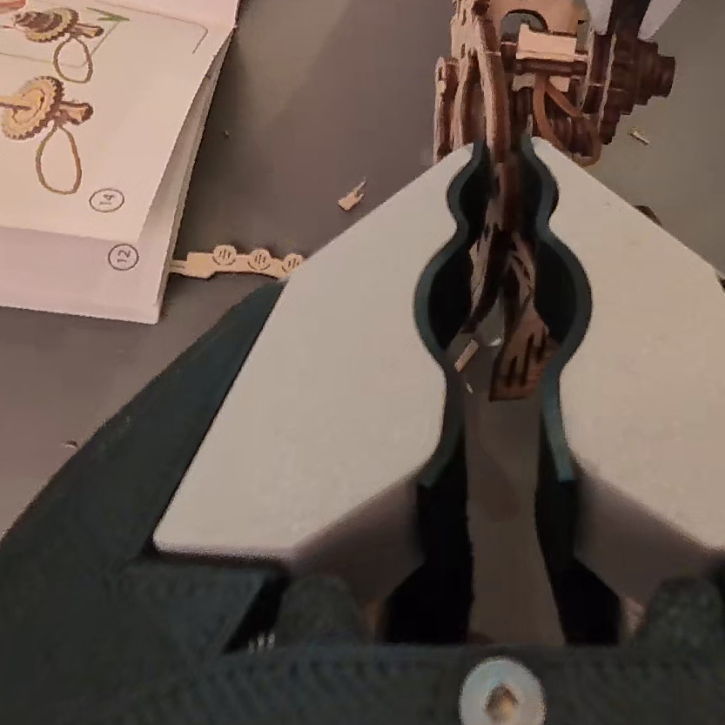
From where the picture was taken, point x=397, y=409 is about 80 millimetres away.
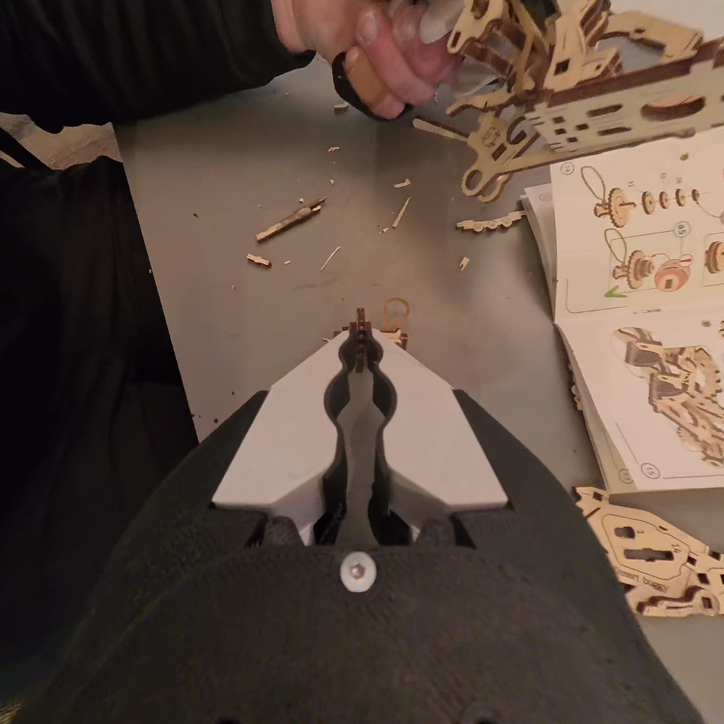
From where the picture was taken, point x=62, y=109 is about 260 millimetres away.
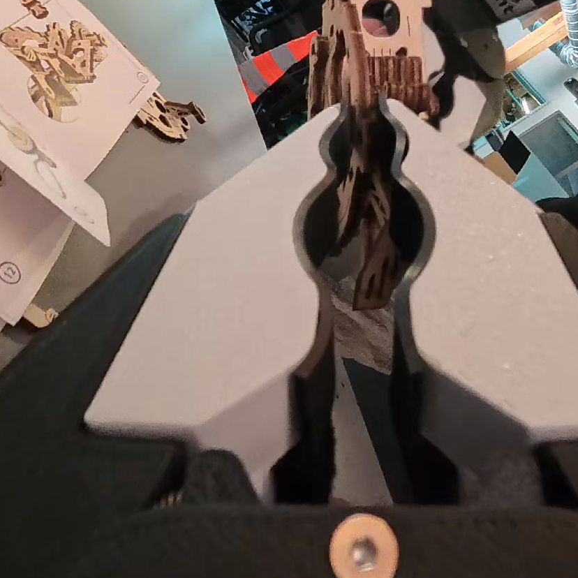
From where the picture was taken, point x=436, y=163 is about 101 millimetres away.
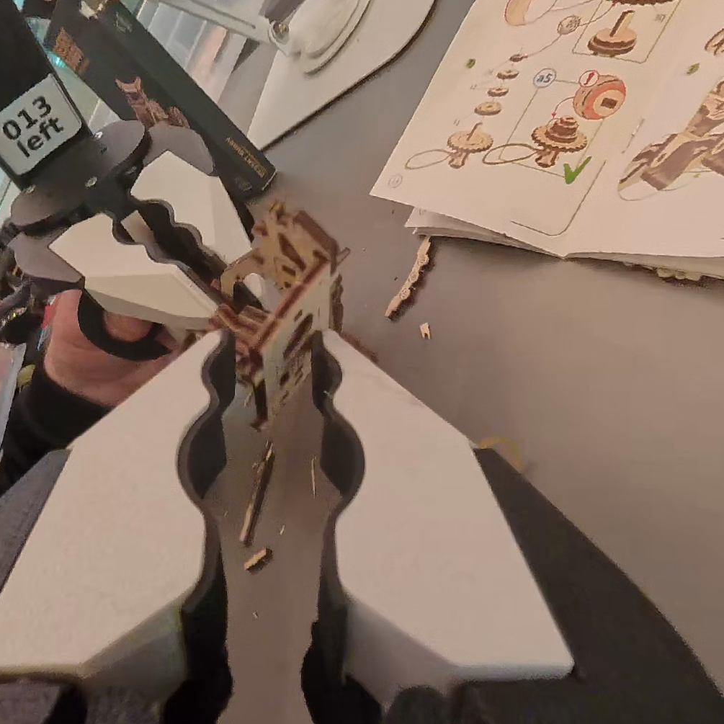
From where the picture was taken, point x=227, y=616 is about 270 millimetres away.
